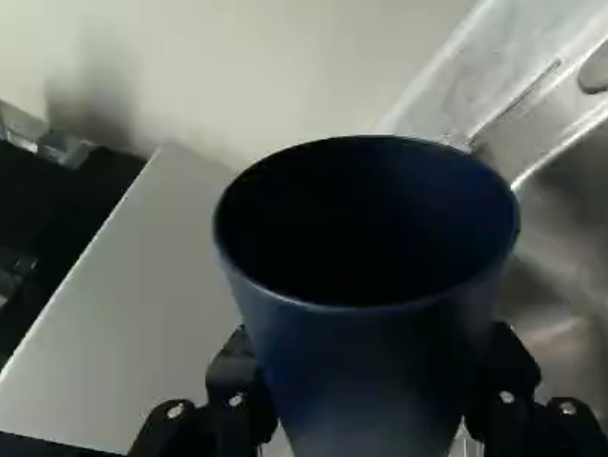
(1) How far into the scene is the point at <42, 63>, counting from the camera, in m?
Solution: Looks like 0.550 m.
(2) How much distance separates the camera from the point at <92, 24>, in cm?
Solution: Estimated at 48.9 cm.
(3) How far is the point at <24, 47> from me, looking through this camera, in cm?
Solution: About 53.7 cm.
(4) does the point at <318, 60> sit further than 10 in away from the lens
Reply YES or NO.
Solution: YES
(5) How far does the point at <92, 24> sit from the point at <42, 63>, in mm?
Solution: Close to 114 mm.
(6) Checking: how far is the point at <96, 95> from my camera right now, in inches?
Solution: Approximately 22.4 in.
